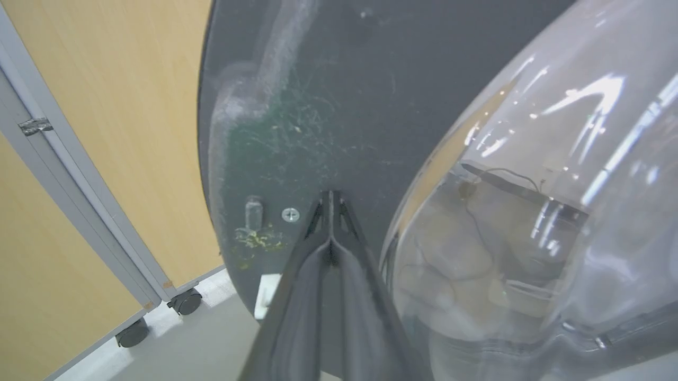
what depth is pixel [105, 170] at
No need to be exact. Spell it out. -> Forty-three centimetres.
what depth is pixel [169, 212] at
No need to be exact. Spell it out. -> Fifty-three centimetres.
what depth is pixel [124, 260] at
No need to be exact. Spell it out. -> Fifty-one centimetres.
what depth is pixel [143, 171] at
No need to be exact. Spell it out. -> Forty-seven centimetres.
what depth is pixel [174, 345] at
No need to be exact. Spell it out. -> Fifty-nine centimetres.
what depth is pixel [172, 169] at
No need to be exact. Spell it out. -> Fifty centimetres.
